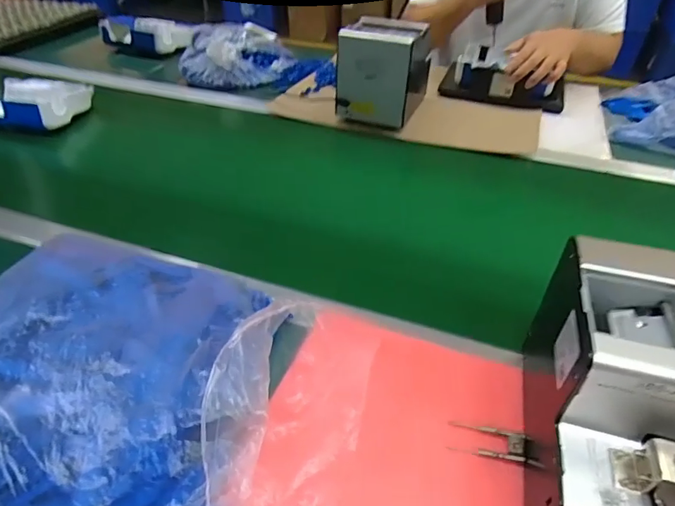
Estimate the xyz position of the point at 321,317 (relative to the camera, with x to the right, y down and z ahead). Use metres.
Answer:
(-0.016, 0.064, 0.457)

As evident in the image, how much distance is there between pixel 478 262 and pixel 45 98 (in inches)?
30.57

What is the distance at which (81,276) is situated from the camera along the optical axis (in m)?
0.440

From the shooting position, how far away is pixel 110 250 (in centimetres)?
48.3

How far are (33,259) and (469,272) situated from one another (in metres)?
0.637

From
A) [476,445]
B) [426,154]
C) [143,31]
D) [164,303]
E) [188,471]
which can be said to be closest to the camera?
[188,471]

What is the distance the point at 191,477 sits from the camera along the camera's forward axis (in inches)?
12.43

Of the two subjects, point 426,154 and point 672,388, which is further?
point 426,154

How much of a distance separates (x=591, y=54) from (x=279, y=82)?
713 mm

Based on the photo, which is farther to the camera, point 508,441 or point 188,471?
point 508,441

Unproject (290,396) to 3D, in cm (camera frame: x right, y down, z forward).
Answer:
(-4.0, 12.4, 39.8)

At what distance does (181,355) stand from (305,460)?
0.419ft

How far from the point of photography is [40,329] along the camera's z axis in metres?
0.388

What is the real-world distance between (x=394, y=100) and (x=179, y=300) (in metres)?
0.508

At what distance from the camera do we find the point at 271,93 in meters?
0.922

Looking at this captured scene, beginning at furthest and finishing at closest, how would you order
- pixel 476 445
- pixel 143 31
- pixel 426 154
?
pixel 143 31
pixel 426 154
pixel 476 445

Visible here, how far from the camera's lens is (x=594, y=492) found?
26.7 cm

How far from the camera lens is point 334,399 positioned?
0.389m

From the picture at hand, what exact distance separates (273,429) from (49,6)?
1.420 metres

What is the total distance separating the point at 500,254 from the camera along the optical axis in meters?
0.779

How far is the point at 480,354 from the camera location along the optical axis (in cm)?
42.3

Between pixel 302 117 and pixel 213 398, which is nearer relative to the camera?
pixel 213 398

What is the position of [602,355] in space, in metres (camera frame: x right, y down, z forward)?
(0.150, 0.058, 0.261)
